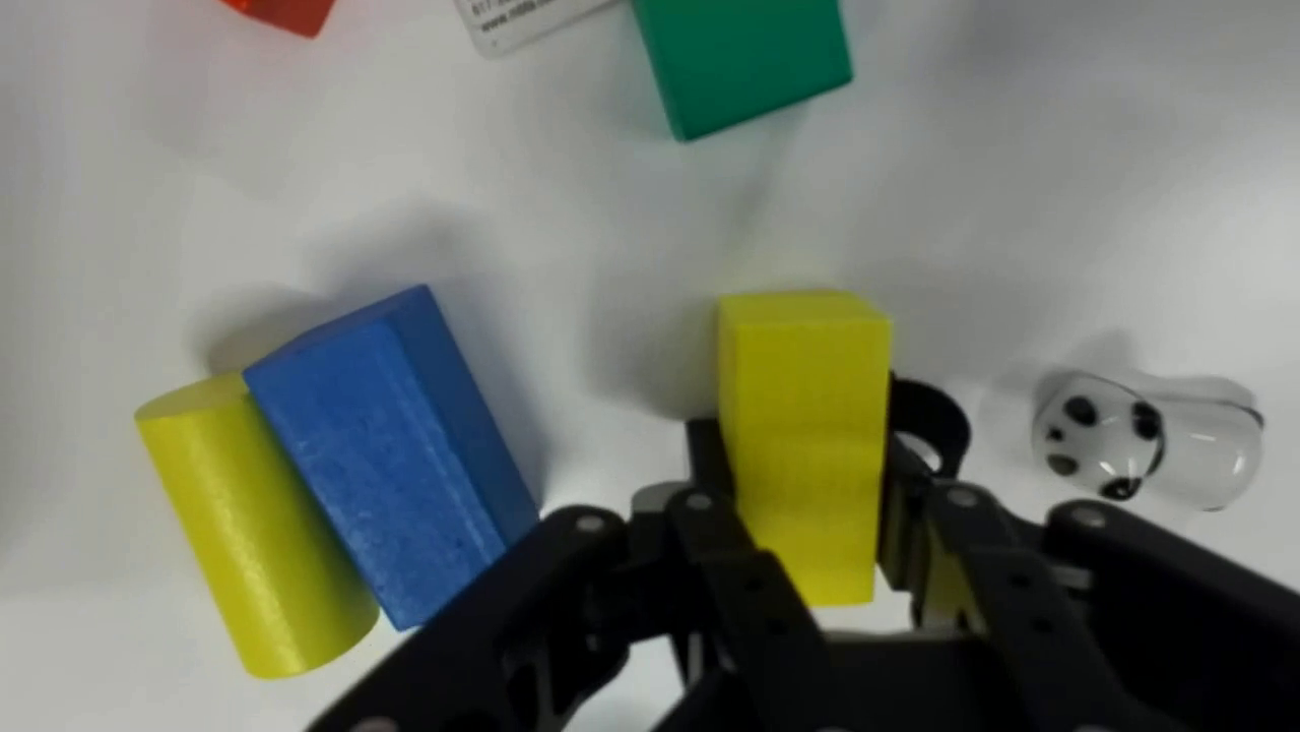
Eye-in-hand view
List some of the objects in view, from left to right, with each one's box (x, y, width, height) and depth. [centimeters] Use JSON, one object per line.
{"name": "yellow cylinder", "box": [135, 373, 244, 305], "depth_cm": 14.6}
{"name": "blue rectangular block", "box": [245, 287, 293, 342], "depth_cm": 13.3}
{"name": "green block", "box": [634, 0, 219, 141], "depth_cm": 11.9}
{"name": "black ring", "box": [889, 374, 83, 105], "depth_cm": 16.6}

